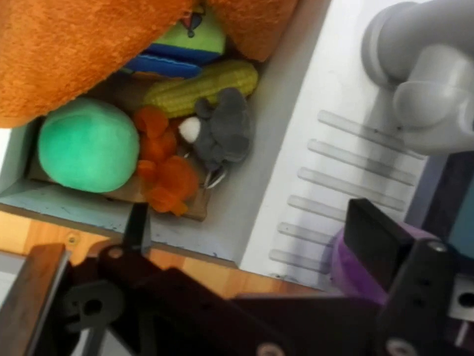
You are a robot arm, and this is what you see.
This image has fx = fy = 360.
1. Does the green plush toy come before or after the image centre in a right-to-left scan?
after
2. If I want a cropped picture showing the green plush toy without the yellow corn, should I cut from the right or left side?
right
